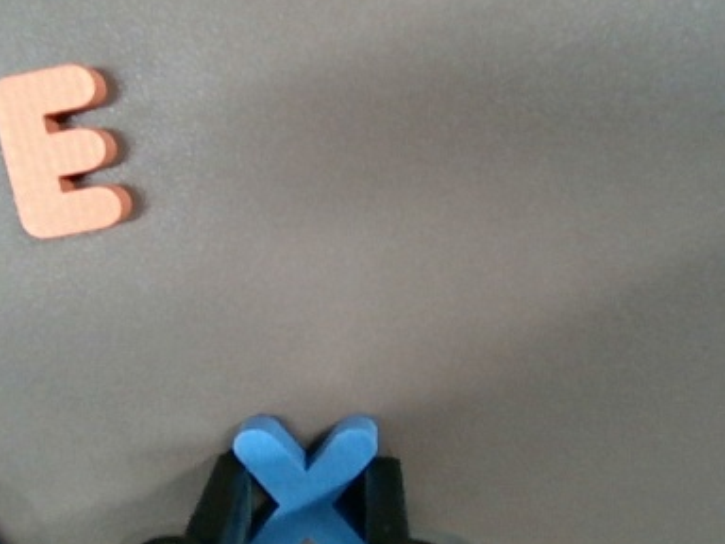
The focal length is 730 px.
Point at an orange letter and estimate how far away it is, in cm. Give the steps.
Pixel: (42, 152)
Edges: (43, 70), (79, 231)
Size in pixels = sqrt((79 - 43)^2 + (231 - 70)^2) = 165 px
Real size: about 3.1 cm
Depth = focal length * real size / size in pixels = 730 * 3.1 / 165 = 13.7 cm
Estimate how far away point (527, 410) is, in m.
0.156
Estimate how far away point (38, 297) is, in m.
0.152
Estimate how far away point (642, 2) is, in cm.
14.3
